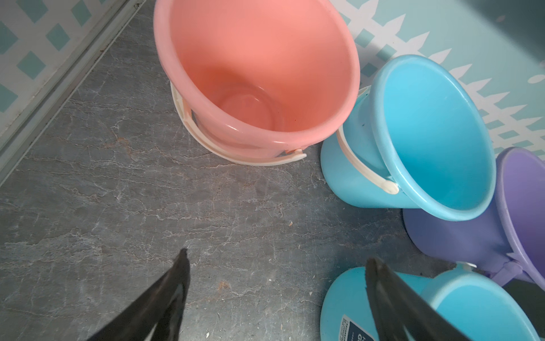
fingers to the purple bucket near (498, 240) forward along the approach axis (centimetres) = 13.6
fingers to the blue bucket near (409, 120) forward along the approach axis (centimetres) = 27.9
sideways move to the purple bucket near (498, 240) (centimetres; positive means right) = +32.2
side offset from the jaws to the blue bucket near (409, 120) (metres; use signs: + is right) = +0.244
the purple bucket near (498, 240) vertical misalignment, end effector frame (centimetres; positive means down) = +12.7
